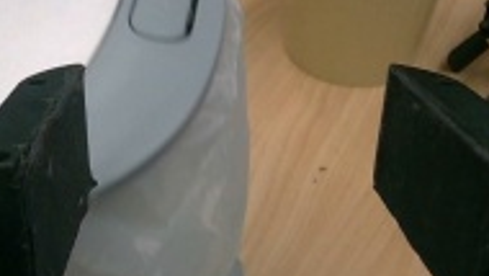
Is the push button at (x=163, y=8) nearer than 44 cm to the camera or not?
Yes
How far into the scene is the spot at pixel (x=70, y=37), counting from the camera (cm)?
17.7 cm
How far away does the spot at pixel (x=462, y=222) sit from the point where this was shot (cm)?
8.5 cm
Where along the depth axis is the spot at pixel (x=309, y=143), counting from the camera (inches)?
19.2 in
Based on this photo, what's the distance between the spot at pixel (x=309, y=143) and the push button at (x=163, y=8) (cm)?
31.2 cm
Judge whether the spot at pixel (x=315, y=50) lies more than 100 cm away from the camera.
No
